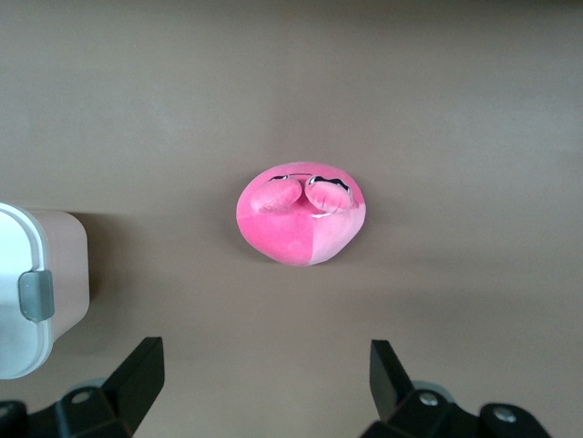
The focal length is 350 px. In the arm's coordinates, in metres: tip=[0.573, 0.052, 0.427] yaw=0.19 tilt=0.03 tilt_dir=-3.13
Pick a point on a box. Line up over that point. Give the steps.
Box: pixel (36, 292)
Spot straight below the gripper: (290, 242)
Error right in the image: about -0.325 m
Error up in the image: about -0.060 m
Image right, in the arm's axes = (cos(yaw), sin(yaw)) = (cos(0.19), sin(0.19)) = (0.982, 0.189)
Image up, in the arm's axes = (-sin(yaw), cos(yaw)) = (-0.189, 0.982)
Move = error right * image right + error up * image up = -0.325 * (0.982, 0.189) + (-0.060) * (-0.189, 0.982) = (-0.308, -0.120) m
Goal = tip + move = (0.573, 0.052) + (-0.308, -0.120) = (0.265, -0.068) m
Distance to move = sqrt((-0.308)^2 + (-0.120)^2) = 0.331 m
Lined up already (within 0.02 m)? 0.331 >= 0.02, so no
